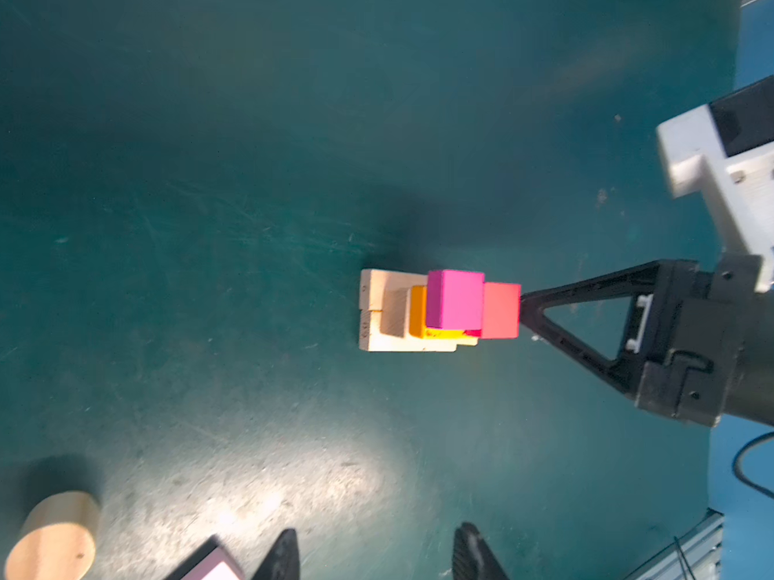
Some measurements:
To aim at the tan cylinder, where should the TCP go, across and up or down (centimetres)? A rough figure will do.
14 to the left, 7 down

How far apart are the jaw tips and the pink block at (455, 289) (centimetres)? A rough figure will do.
14

distance camera the tan cylinder
Answer in centimetres. A rough figure will do.
16

